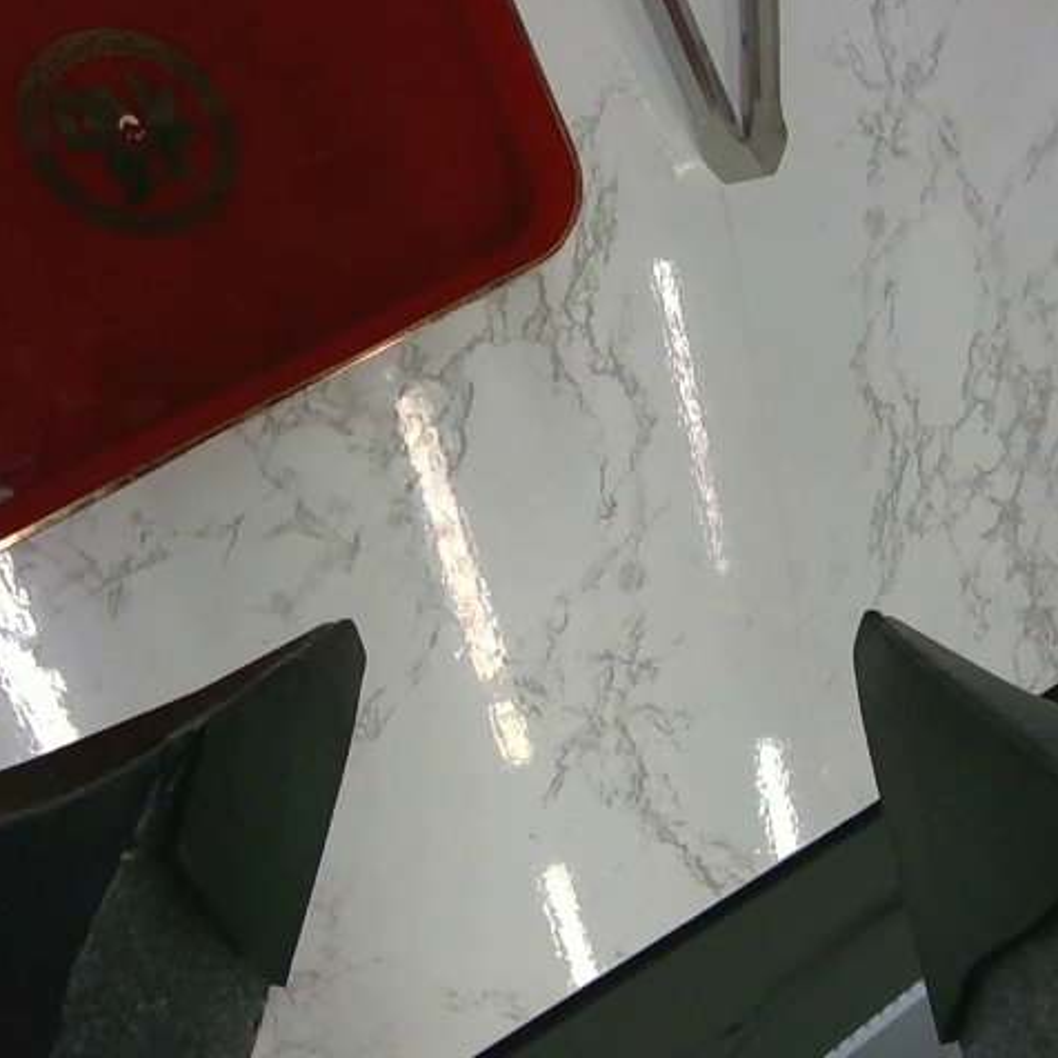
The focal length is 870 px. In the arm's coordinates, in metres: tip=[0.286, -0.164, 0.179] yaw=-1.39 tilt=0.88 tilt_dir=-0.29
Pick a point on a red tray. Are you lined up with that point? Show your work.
Red tray: at (172, 203)
Spot straight below the gripper: (370, 530)
Gap right in the picture ~ -0.057 m
Gap up in the picture ~ 0.101 m
Picture right, in the arm's axes = (cos(yaw), sin(yaw)) = (cos(-1.39), sin(-1.39)) = (0.180, -0.984)
Picture up, in the arm's axes = (-sin(yaw), cos(yaw)) = (0.984, 0.180)
Move = gap right * picture right + gap up * picture up = -0.057 * (0.180, -0.984) + 0.101 * (0.984, 0.180) = (0.089, 0.074) m
Goal = tip + move = (0.286, -0.164) + (0.089, 0.074) = (0.375, -0.090) m
Length of the move = sqrt(0.089**2 + 0.074**2) = 0.116 m
Lined up (within 0.02 m)? 0.116 >= 0.02, so no
